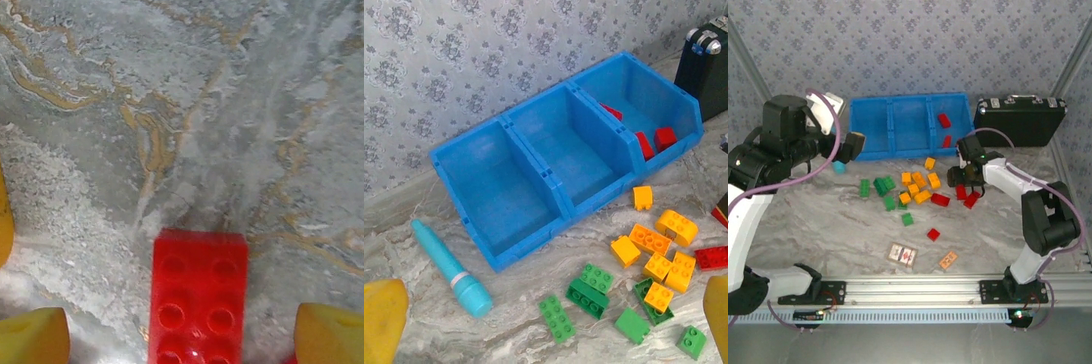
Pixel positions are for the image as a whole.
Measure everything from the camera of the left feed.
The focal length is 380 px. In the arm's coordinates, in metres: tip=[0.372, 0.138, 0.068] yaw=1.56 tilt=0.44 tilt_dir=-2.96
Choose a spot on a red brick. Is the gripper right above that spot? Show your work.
Red brick: pixel (195, 320)
Spot straight below the gripper: (190, 286)
Error right in the picture ≈ 0.001 m
Error up in the picture ≈ -0.012 m
Picture right, in the arm's axes = (cos(yaw), sin(yaw)) = (cos(1.56), sin(1.56)) = (0.011, 1.000)
Picture up, in the arm's axes = (-sin(yaw), cos(yaw)) = (-1.000, 0.011)
Move = error right · picture right + error up · picture up = 0.001 · (0.011, 1.000) + (-0.012) · (-1.000, 0.011) = (0.012, 0.001) m
Target = tip + move = (0.372, 0.138) + (0.012, 0.001) = (0.384, 0.139) m
Length of the move = √(0.012² + 0.001²) = 0.012 m
Lined up (within 0.02 m)? 0.012 < 0.02, so yes
